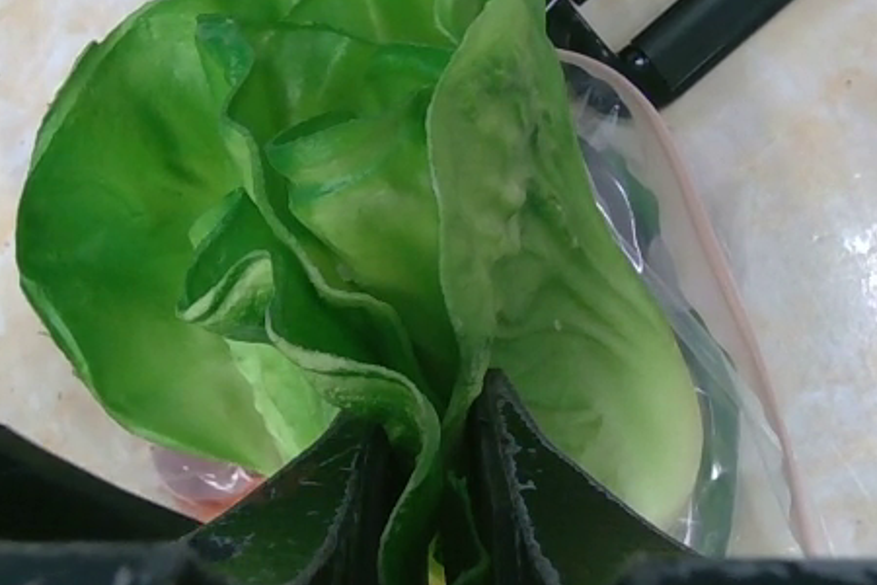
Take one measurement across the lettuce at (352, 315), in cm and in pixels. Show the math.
Actual size ≈ 10.1 cm
Edges: (97, 397), (611, 234)
Size in pixels = sqrt((611 - 97)^2 + (397 - 234)^2) = 539 px
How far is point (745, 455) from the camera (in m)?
0.296
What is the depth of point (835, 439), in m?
0.289
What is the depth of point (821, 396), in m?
0.291
